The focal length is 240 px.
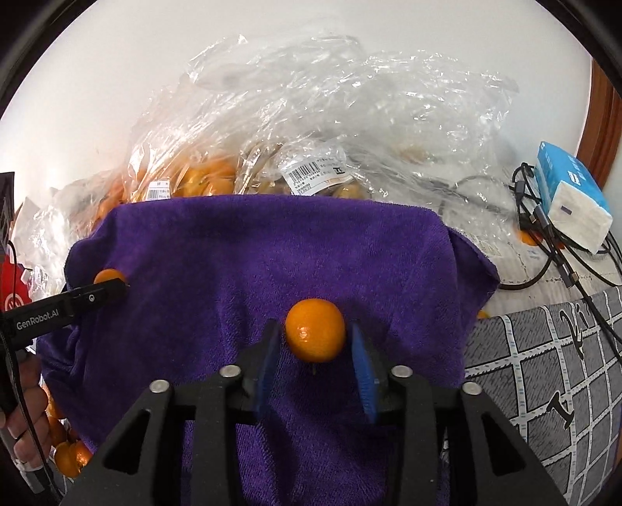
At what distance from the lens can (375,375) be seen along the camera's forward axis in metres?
0.075

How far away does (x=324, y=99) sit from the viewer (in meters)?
0.183

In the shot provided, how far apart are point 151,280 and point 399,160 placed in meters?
0.239

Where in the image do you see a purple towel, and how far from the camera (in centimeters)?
(272, 253), 16.8 centimeters

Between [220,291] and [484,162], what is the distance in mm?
265

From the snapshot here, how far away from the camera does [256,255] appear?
0.557ft

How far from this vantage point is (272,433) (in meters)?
0.096

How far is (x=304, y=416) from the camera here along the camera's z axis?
0.102 m

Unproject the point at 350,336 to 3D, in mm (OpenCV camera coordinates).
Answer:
(19, 39, 125)

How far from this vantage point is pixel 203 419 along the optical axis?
5.2 cm

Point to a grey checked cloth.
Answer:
[544,370]

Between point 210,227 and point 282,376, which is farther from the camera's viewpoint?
point 210,227

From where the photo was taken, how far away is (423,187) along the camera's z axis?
0.611 feet

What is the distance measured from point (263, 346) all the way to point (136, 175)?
29.7 cm

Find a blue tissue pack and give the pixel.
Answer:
(572, 202)

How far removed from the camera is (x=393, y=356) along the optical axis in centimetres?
10.8

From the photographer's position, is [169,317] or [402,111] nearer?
[169,317]

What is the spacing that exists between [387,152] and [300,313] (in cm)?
15.8

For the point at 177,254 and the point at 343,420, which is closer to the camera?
the point at 343,420

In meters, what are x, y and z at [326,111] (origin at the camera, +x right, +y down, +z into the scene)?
(0.010, -0.137, 0.185)
